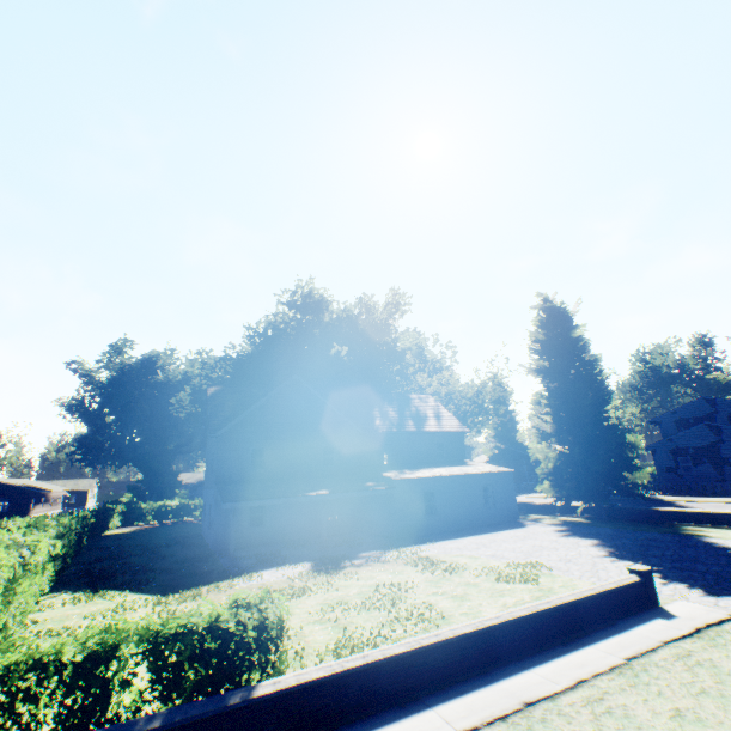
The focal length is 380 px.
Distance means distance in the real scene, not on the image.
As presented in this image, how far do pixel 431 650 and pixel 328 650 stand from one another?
3.00 meters

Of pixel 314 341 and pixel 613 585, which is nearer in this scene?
pixel 613 585

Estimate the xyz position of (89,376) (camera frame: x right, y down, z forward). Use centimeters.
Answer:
(-4499, 183, 6316)

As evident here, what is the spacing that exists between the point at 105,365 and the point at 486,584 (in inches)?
2758

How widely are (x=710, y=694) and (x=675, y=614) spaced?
3814 millimetres

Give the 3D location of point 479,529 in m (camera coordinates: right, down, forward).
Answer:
(7.26, 10.50, 24.45)

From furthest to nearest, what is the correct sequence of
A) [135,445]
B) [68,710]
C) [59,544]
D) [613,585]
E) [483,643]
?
[135,445] → [59,544] → [613,585] → [483,643] → [68,710]

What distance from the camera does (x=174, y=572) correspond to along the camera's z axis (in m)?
18.2

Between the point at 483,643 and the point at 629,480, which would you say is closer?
the point at 483,643

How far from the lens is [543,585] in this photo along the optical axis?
41.0 ft

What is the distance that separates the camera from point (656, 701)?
6064 millimetres

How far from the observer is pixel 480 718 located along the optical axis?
600 centimetres

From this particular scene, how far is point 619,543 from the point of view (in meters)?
17.7

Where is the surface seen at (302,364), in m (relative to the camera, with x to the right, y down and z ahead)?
(-7.54, -0.08, 45.67)

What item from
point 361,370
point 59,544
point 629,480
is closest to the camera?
point 59,544

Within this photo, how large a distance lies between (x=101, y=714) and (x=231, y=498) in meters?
15.3

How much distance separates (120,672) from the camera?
634cm

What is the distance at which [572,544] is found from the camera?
18.1m

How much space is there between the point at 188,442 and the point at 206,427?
38.4 meters

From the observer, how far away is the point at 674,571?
42.7 ft

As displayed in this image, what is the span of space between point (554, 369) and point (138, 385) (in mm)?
61960

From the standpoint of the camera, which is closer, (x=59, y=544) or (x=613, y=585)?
(x=613, y=585)

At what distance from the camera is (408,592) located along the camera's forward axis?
1274 cm
